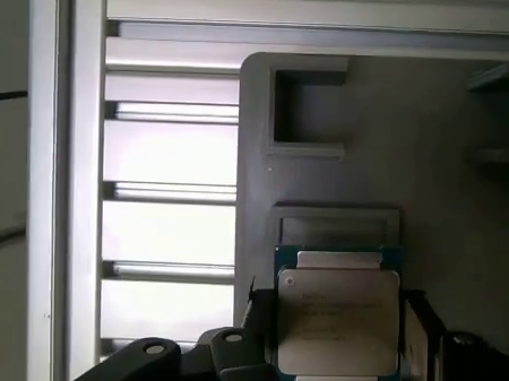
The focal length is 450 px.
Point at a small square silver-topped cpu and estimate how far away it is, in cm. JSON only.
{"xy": [338, 313], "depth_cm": 15.5}
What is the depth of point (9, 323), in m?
1.081
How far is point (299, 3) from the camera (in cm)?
21.5
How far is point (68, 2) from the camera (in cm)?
21.8
